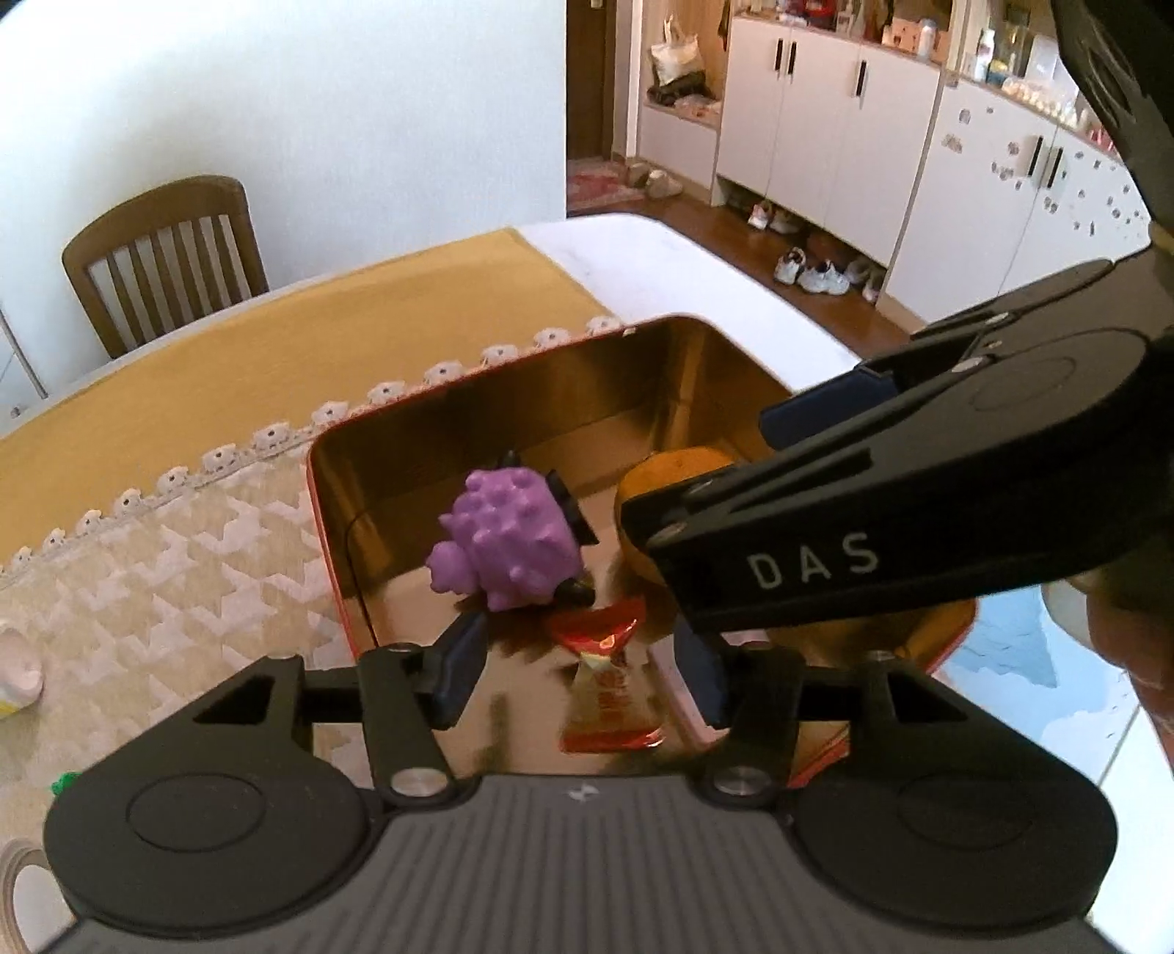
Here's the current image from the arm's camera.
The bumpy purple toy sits 176 millimetres from the camera.
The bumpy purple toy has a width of 48 millimetres.
